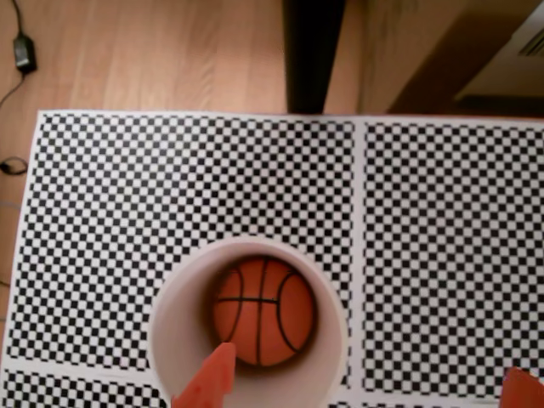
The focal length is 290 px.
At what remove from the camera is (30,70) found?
736mm

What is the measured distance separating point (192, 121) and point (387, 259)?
0.611 feet

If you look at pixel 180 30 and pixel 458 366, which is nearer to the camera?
pixel 458 366

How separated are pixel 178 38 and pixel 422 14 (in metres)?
0.563

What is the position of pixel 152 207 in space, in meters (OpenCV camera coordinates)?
(-0.092, 0.000, 0.231)

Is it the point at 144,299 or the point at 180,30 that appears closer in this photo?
the point at 144,299

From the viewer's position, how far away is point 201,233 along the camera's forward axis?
8.97 inches

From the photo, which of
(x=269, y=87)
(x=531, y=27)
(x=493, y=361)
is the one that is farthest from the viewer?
(x=269, y=87)

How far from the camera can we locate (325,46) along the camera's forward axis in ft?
0.599

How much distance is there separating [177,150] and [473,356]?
273mm

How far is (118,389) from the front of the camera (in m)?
0.217

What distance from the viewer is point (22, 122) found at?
2.381 ft

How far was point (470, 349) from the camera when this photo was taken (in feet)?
0.714

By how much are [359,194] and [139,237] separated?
0.568 feet

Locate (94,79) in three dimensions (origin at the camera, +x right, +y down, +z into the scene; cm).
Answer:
(-43.6, -32.0, 73.4)

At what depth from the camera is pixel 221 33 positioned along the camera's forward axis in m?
0.735

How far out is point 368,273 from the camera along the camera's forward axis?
0.224 meters

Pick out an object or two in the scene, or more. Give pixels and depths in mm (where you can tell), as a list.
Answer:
- checkered tabletop (442, 238): 223 mm
- basketball (261, 311)
- cup (174, 318)
